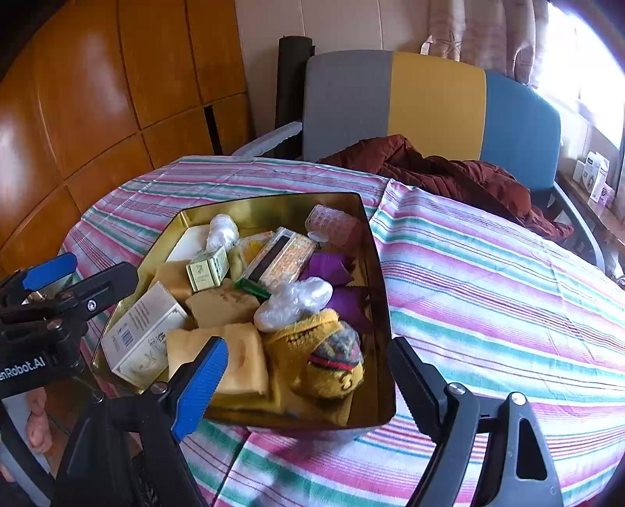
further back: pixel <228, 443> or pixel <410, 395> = pixel <228, 443>
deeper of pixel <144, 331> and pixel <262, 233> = pixel <262, 233>
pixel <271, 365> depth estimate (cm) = 18
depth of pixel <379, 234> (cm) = 34
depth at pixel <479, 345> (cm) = 20
